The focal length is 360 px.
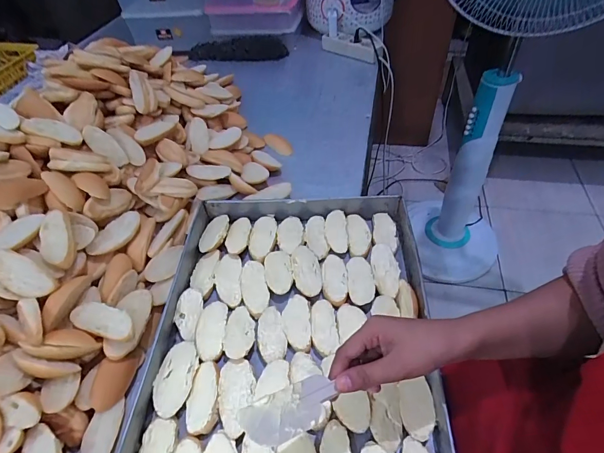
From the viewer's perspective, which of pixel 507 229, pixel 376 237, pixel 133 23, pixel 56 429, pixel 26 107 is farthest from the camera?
pixel 507 229

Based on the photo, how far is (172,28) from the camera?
1.26 metres

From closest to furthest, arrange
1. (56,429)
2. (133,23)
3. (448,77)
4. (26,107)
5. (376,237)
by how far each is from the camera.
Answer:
(56,429) < (376,237) < (26,107) < (133,23) < (448,77)

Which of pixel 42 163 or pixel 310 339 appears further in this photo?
pixel 42 163

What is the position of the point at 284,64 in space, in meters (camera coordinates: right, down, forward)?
(-0.053, -0.501, 1.116)

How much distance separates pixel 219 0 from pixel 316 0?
1.102ft

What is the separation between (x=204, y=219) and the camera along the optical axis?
64.8cm

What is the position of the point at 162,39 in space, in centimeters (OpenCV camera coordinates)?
(-52.8, -70.7, 135.8)

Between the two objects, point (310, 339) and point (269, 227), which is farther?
point (269, 227)

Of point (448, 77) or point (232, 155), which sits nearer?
point (232, 155)

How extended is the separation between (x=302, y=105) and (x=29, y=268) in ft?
2.90

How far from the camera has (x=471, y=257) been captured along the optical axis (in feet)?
4.27

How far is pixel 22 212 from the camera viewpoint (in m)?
0.57

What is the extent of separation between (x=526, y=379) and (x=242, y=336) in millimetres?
357

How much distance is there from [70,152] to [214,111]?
335 millimetres

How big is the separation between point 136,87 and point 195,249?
0.42 meters

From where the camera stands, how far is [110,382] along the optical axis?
46.6cm

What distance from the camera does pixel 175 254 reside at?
596 mm

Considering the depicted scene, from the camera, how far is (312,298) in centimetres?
54.0

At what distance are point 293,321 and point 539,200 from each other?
144.9 cm

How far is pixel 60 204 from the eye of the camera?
0.60m

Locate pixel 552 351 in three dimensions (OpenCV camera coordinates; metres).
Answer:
(0.271, 0.135, 0.389)

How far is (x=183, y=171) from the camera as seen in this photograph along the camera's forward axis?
715mm
